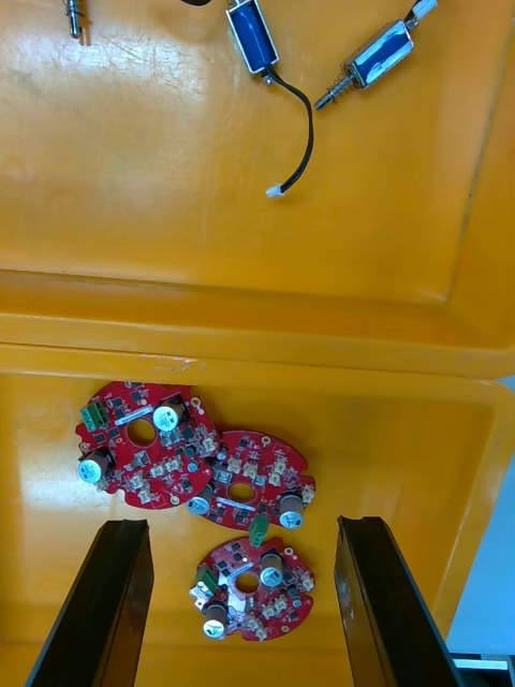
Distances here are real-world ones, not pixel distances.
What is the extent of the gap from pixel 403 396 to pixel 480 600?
257 millimetres

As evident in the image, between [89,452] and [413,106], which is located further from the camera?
[89,452]

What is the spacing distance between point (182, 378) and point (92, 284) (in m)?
0.084

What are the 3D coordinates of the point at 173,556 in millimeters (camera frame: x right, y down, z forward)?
(-56, 169, 318)

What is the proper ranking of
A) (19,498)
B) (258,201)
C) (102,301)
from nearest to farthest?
(102,301) → (258,201) → (19,498)

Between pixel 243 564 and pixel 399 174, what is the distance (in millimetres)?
290

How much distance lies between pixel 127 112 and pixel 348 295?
0.161m

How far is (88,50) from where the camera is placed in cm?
21.3

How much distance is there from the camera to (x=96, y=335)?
195 mm

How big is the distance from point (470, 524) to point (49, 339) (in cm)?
24.3

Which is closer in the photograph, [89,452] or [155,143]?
[155,143]

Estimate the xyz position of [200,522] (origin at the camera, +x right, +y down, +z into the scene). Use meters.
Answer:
(-0.035, 0.139, 0.308)

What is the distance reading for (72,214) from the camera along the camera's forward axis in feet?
0.780

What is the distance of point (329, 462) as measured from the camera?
11.52 inches

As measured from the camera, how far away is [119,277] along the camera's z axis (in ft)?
0.820

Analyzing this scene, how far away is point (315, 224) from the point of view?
0.801ft

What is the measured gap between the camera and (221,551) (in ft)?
1.032

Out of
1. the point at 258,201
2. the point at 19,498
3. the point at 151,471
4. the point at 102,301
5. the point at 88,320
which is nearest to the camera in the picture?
the point at 88,320

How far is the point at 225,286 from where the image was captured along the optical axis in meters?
0.253

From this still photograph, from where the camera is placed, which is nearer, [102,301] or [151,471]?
[102,301]

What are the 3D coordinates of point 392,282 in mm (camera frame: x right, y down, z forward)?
(88, -31, 256)

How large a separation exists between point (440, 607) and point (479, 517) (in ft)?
0.222

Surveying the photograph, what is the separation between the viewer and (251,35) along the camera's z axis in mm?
201
